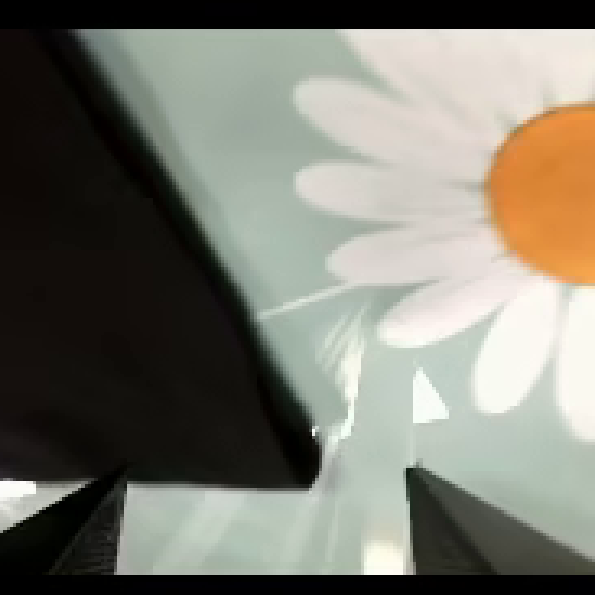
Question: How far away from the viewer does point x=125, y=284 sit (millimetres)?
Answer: 225

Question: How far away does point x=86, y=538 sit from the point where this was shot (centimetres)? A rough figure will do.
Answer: 15

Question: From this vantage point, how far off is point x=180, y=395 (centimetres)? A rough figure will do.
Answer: 25

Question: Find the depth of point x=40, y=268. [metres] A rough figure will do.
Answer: 0.23

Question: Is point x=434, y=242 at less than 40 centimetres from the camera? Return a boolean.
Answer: true

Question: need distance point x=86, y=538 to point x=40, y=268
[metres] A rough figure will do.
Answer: 0.11

